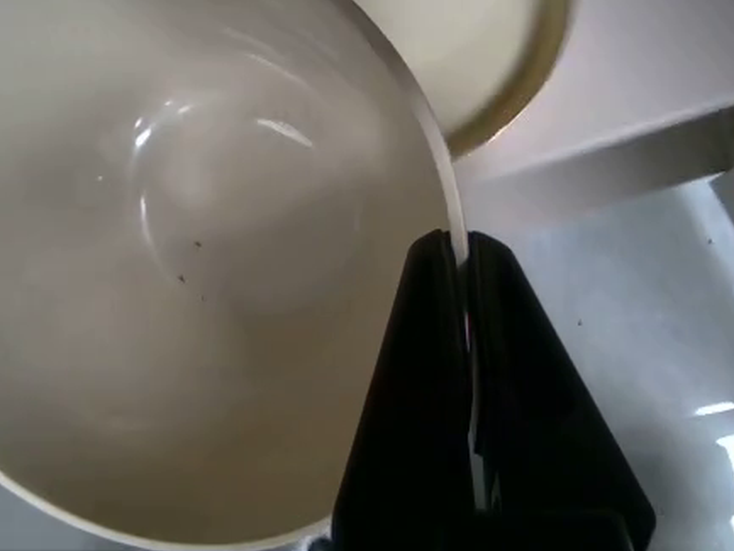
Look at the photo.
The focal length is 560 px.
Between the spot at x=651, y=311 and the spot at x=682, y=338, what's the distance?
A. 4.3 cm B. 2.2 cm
A

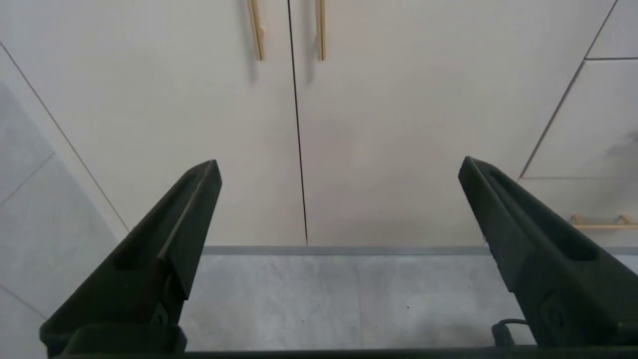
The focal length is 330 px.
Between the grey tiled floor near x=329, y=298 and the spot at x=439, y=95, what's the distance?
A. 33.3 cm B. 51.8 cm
B

